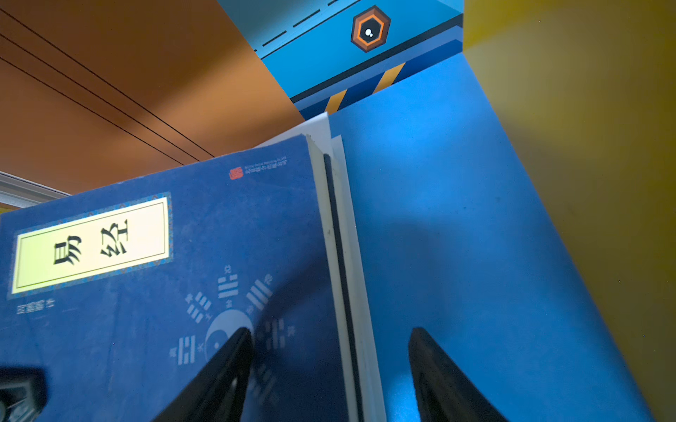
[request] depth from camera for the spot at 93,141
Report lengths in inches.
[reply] The camera is 16.2 in from the spot at 93,141.
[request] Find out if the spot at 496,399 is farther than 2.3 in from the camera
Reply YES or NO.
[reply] YES.
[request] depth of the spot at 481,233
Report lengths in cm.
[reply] Maybe 12.0 cm.
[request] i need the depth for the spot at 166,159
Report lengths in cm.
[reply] 46.4 cm or so.
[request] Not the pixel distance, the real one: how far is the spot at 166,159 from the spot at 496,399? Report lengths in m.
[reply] Roughly 0.558 m in a straight line.
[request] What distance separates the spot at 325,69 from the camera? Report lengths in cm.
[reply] Looks like 31.5 cm.
